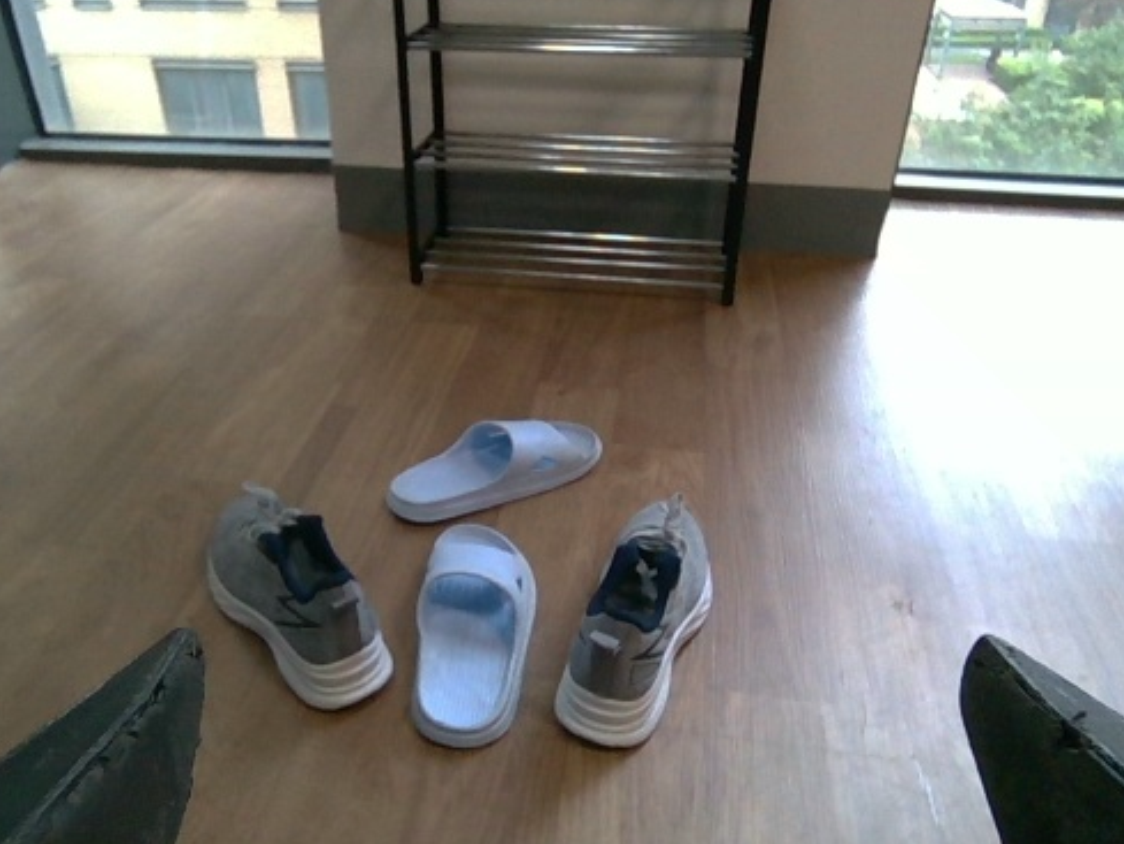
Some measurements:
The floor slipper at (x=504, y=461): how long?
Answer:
240 mm
